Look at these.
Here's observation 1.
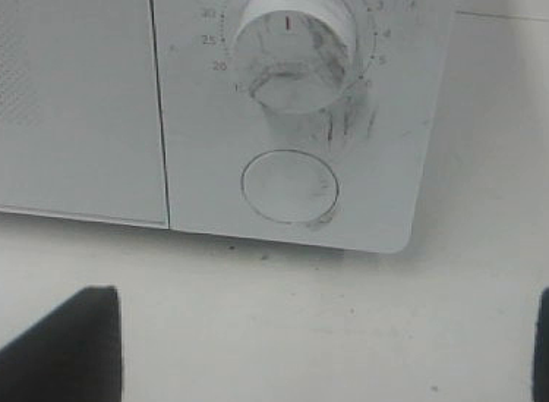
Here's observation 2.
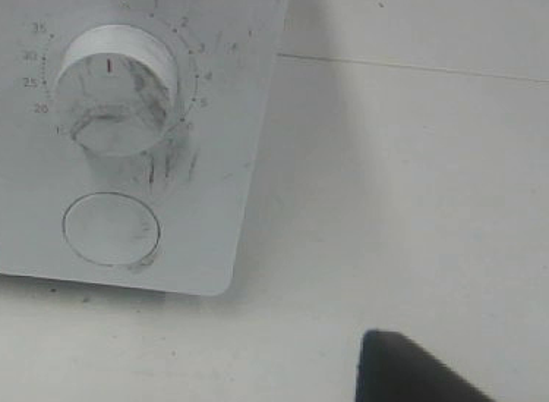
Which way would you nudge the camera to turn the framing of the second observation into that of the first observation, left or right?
Left.

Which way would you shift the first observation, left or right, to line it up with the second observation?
Left.

